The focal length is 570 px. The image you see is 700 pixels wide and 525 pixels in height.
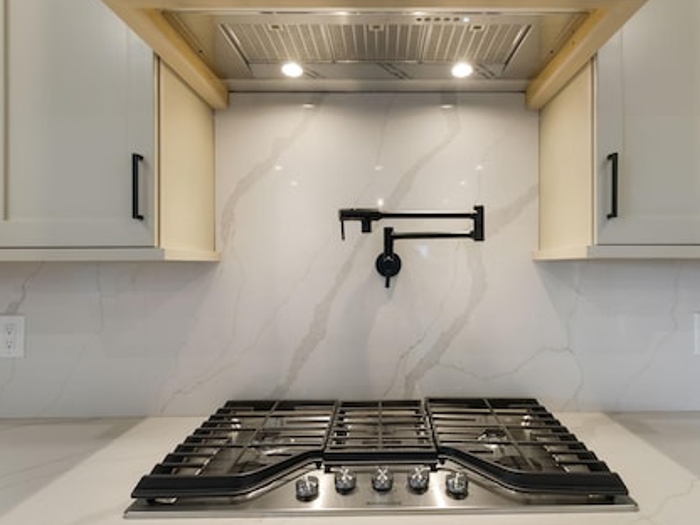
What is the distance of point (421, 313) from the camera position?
153 centimetres

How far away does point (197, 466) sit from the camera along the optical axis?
1.05 meters

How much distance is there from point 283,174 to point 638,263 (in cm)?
99

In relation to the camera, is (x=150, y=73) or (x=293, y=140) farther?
(x=293, y=140)

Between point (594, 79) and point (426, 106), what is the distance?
1.59ft

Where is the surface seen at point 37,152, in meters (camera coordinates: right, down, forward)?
(-0.65, -0.23, 1.25)

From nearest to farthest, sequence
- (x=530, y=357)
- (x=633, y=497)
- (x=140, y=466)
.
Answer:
(x=633, y=497), (x=140, y=466), (x=530, y=357)

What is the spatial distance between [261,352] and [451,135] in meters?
0.78

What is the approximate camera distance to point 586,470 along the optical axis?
98 cm

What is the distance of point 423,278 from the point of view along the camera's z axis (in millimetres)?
1533

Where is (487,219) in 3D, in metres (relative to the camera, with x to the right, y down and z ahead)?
(0.37, -0.12, 1.52)

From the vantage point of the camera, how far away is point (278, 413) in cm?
140

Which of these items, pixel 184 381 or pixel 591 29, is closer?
pixel 591 29

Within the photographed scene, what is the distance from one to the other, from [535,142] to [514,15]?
0.51 m

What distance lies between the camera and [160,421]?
1.52 metres

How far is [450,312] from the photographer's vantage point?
152 cm

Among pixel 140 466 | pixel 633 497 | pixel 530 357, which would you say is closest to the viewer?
pixel 633 497

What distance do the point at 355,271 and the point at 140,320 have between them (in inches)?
23.0

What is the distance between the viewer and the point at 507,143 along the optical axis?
1512mm

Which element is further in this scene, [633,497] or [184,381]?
[184,381]

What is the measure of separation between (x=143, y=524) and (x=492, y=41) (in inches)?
43.5

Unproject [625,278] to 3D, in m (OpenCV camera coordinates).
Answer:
(0.74, 0.04, 1.48)

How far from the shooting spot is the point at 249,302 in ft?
5.10
